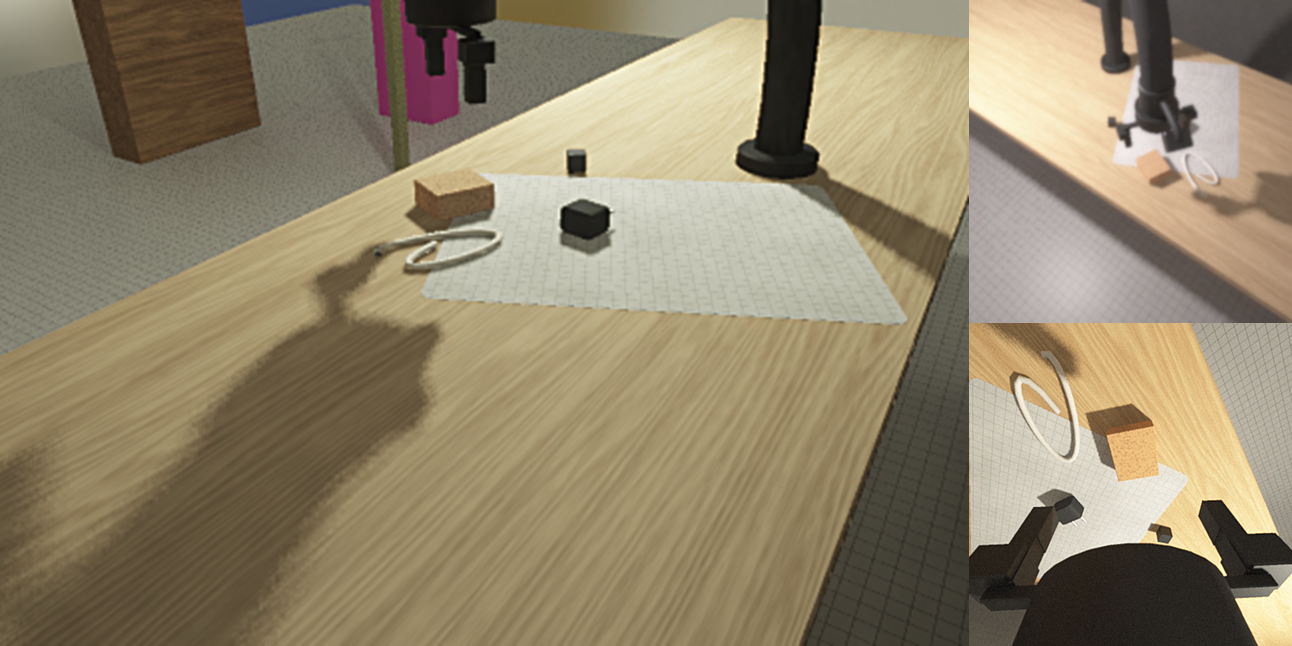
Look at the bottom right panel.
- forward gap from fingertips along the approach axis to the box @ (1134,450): 9.5 centimeters
